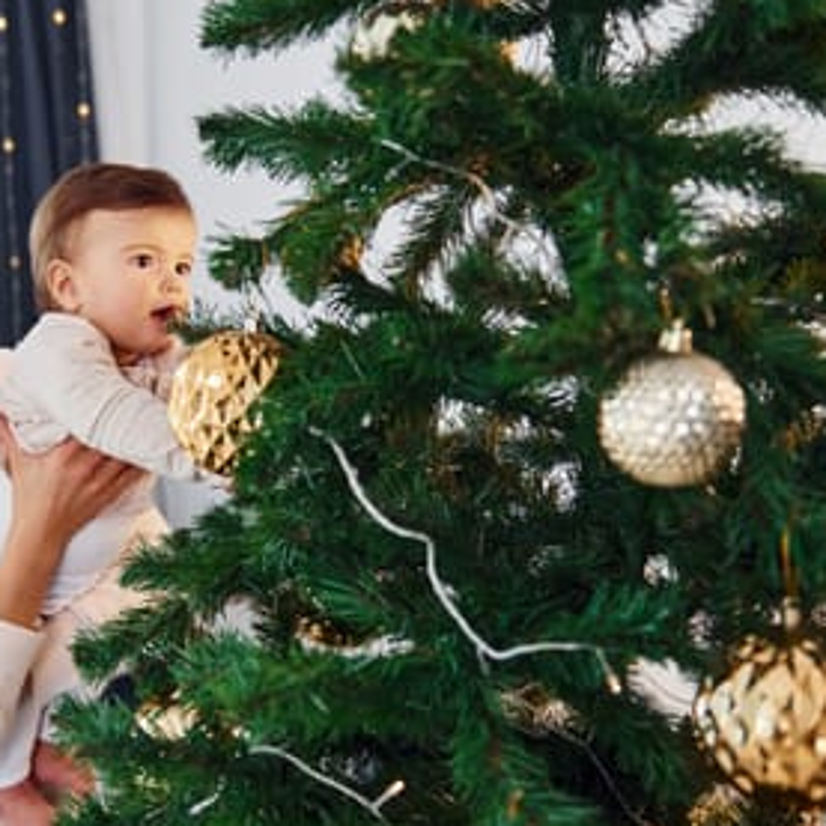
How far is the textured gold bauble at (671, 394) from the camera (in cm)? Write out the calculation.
Endpoints: (622, 472), (726, 368)
Actual span: about 6.2 cm
Apparent span = sqrt((726 - 622)^2 + (472 - 368)^2) = 147 px
Focal length: about 1240 px
Distance = focal length * actual span / apparent span = 1240 * 6.2 / 147 = 52.3 cm
